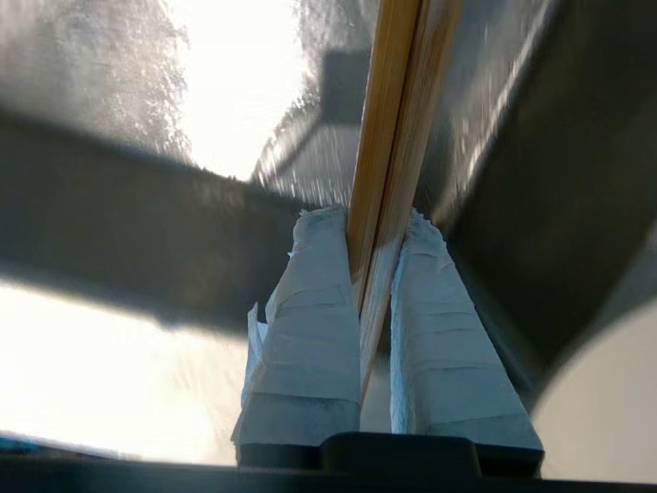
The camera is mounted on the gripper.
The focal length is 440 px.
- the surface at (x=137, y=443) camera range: 26.8 centimetres
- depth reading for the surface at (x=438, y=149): 41.9 centimetres
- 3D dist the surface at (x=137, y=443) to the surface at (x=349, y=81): 32.0 centimetres
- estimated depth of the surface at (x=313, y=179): 41.4 centimetres
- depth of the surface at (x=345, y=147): 40.6 centimetres
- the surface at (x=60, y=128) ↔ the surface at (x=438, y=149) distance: 34.3 centimetres
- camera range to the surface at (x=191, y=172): 40.5 centimetres
